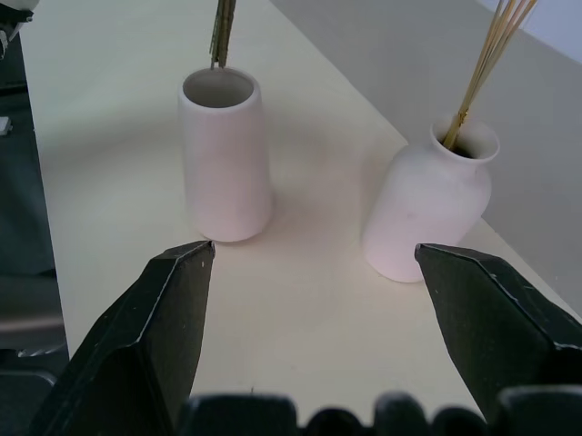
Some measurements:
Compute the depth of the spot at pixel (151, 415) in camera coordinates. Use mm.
around 62 millimeters
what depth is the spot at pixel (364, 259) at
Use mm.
around 333 millimeters
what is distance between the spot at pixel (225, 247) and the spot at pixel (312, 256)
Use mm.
around 79 millimeters
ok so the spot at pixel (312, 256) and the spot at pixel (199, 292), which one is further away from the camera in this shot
the spot at pixel (312, 256)
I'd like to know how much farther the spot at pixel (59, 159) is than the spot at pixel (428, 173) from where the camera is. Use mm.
around 137 millimeters
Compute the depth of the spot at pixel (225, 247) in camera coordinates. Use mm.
around 326 millimeters
